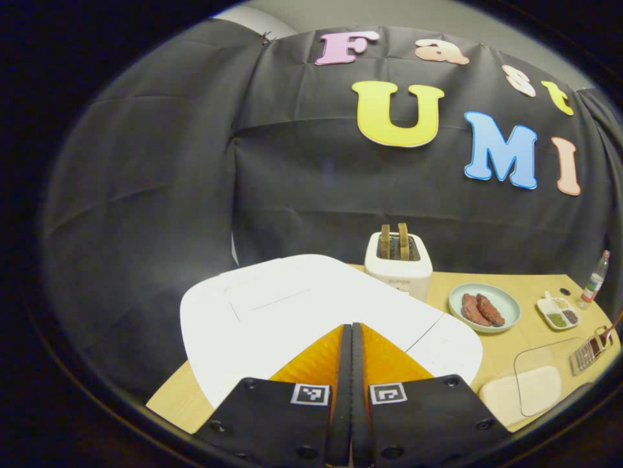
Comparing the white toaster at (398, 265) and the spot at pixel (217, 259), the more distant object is the spot at pixel (217, 259).
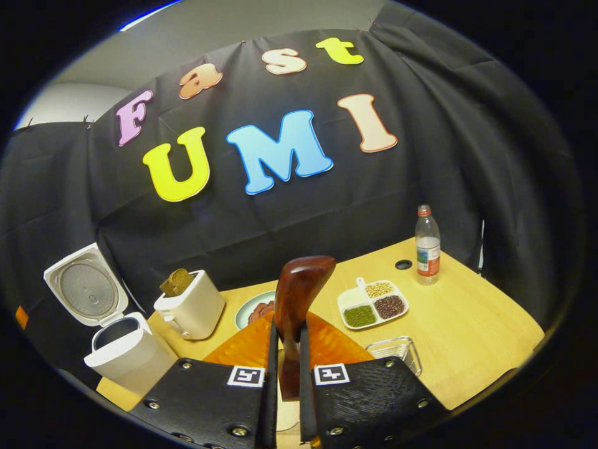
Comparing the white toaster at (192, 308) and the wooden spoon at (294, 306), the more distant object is the white toaster.
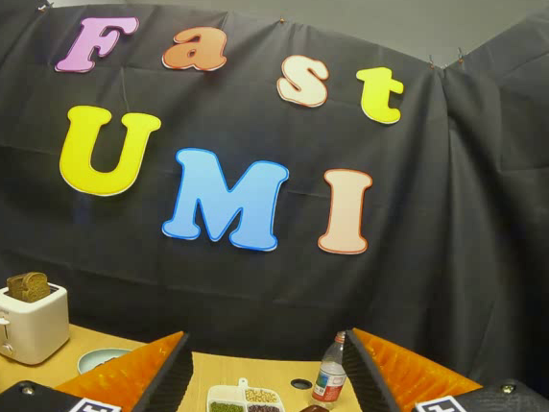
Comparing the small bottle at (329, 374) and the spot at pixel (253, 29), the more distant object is the spot at pixel (253, 29).
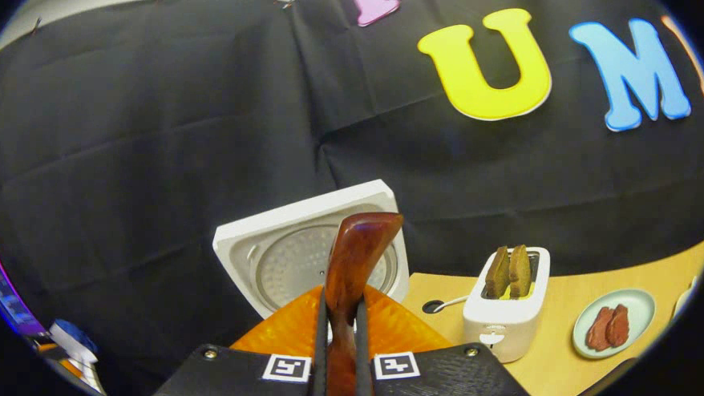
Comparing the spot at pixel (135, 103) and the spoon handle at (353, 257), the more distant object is the spot at pixel (135, 103).
